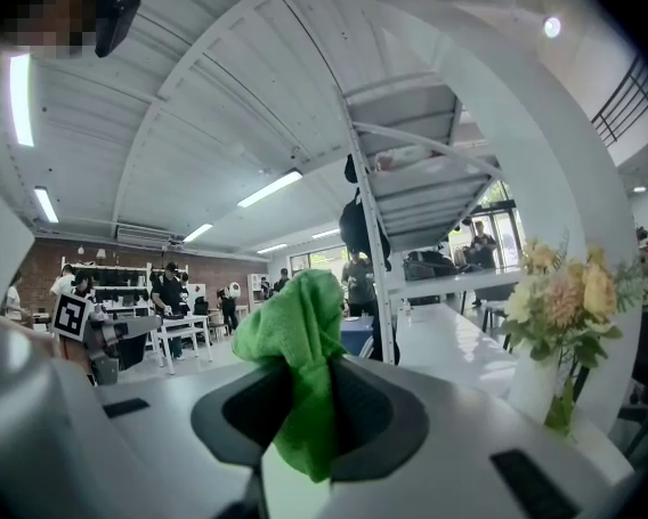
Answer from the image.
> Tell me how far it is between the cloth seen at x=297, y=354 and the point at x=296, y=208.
3.92 m.
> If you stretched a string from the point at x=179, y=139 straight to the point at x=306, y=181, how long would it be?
2.04 m.
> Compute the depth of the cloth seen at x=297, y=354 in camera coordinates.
0.09 m.
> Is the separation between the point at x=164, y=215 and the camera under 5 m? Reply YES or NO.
YES.
